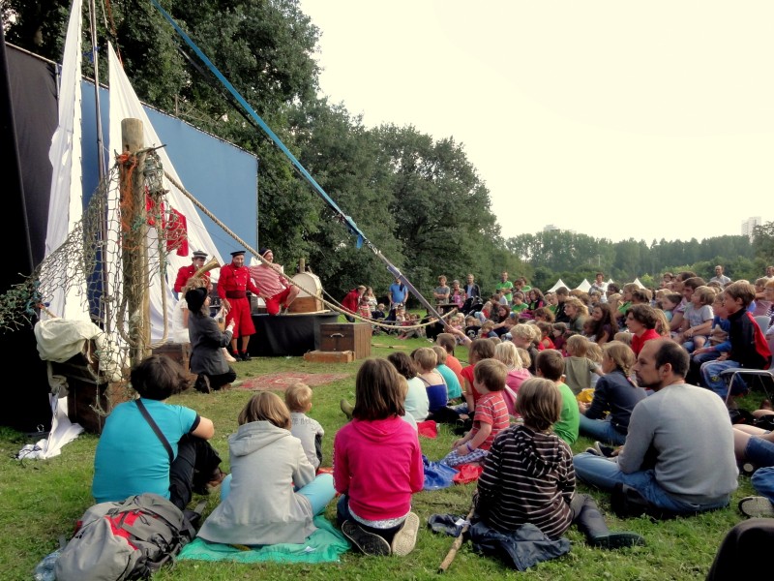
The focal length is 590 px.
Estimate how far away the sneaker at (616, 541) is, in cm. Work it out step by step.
Opposite edges: (588, 543), (642, 537)
Actual size parallel to the image plane ≈ 29.2 cm
Size in pixels = sqrt((642 - 588)^2 + (543 - 537)^2) = 54 px
Depth = focal length * actual size / size in pixels = 590 * 29.2 / 54 = 319.0 cm
